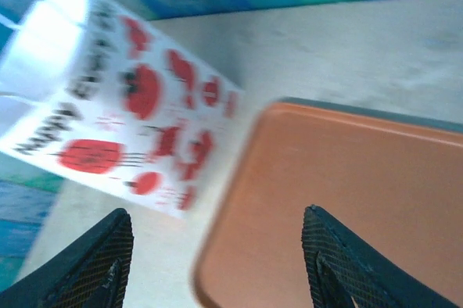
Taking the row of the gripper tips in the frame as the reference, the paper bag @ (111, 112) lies above it.
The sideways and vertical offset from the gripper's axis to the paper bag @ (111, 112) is 97 mm to the left and 52 mm down.
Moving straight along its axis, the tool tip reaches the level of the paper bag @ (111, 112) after 180 mm.
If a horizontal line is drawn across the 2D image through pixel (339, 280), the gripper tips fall above it.
